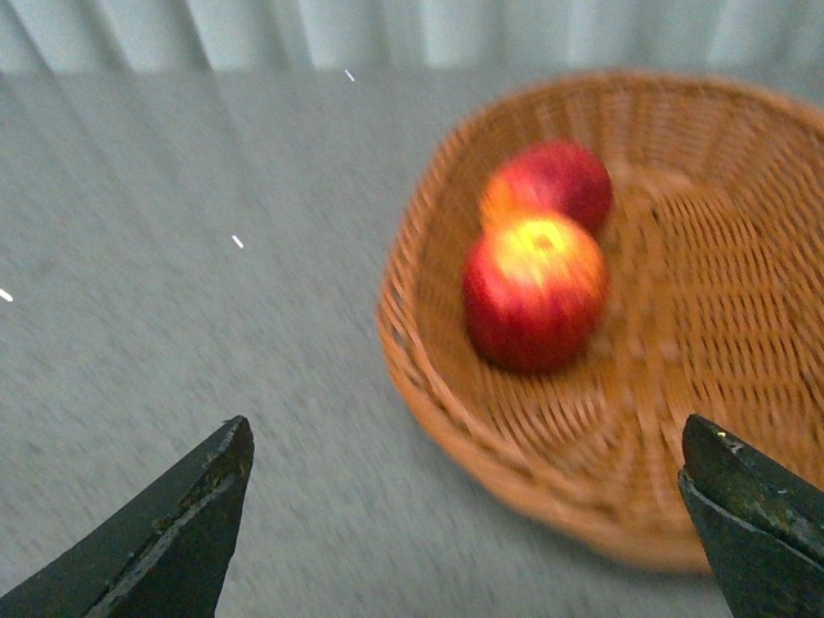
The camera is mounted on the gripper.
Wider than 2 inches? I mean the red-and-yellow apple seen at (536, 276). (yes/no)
Yes.
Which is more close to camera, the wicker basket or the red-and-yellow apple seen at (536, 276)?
red-and-yellow apple
